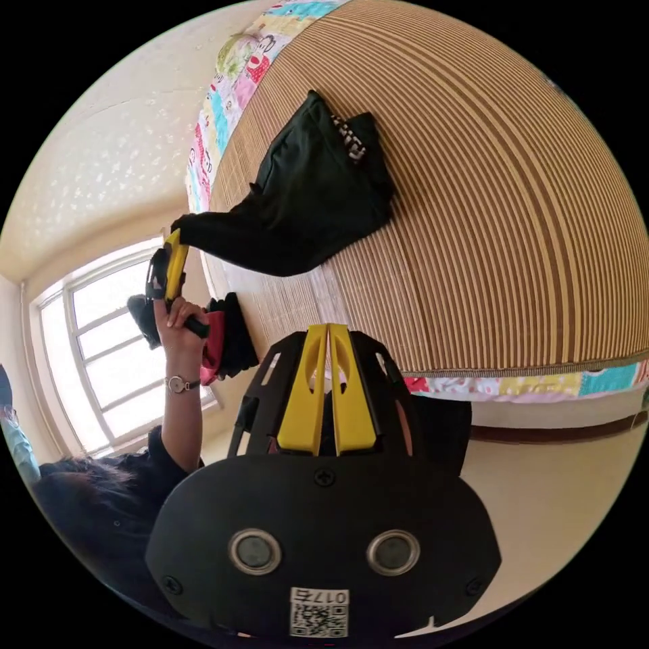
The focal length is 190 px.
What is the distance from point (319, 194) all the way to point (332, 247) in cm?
8.1

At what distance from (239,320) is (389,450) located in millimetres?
766

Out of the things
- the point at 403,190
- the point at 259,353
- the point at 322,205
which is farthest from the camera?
the point at 259,353

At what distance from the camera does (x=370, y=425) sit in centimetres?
6.4

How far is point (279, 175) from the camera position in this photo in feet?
0.901

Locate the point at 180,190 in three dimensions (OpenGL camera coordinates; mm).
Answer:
(-1187, 1149, -1017)

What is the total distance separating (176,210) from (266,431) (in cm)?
205.4

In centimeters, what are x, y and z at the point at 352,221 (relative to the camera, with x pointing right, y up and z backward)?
(3.6, 14.0, -21.8)

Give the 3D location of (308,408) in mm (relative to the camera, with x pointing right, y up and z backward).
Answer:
(-6, -31, -70)

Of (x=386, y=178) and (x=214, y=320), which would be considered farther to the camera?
(x=214, y=320)

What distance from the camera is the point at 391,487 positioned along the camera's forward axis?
0.131 ft

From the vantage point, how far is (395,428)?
0.203 ft

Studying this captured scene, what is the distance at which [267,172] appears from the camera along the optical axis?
295 mm

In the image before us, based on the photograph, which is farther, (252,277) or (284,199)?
(252,277)

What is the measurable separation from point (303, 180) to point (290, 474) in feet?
1.088

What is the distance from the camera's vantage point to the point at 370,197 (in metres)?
0.185

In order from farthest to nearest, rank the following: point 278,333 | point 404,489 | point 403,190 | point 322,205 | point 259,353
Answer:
point 259,353, point 278,333, point 322,205, point 403,190, point 404,489

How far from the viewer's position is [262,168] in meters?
0.304

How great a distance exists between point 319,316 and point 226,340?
0.505 metres

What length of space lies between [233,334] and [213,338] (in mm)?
86

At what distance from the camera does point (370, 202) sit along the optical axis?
0.189m

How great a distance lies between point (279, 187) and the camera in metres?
0.288

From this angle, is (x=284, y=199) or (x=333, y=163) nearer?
(x=333, y=163)
